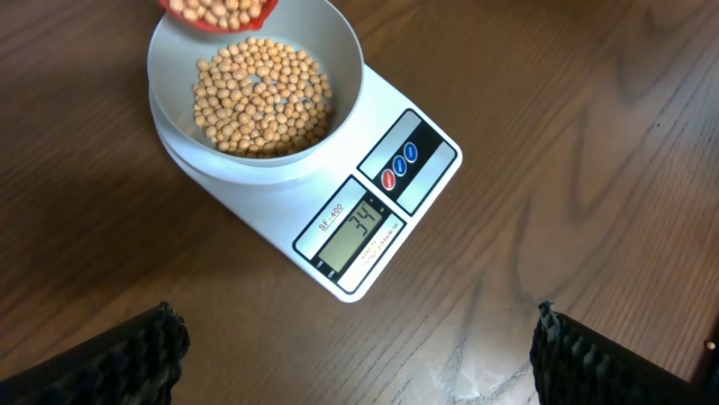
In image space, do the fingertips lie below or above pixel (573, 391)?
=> above
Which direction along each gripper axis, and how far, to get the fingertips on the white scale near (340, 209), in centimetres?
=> left by 1.5 / down by 4.8 / forward by 16.3
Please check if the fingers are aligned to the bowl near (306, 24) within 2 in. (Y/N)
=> N
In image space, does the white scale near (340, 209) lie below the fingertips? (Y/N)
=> N
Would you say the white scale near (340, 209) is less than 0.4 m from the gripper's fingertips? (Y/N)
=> Y
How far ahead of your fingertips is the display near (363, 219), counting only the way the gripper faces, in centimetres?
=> 16.2
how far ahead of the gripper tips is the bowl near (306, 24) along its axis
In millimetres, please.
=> 200
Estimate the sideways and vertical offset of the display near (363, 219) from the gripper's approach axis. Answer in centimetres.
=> right by 0.1 / down by 5.6
